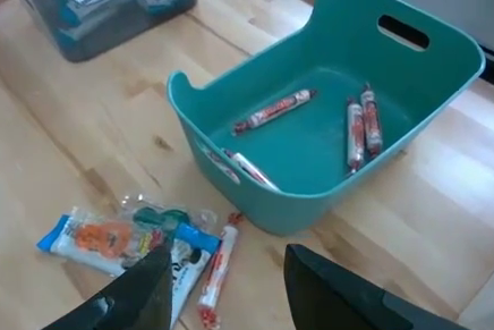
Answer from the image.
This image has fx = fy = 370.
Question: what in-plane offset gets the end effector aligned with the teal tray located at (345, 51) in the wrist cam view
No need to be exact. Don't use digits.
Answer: Right one hundred twenty millimetres, up sixty-five millimetres

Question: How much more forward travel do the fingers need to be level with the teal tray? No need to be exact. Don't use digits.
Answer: Two hundred seventy-four millimetres

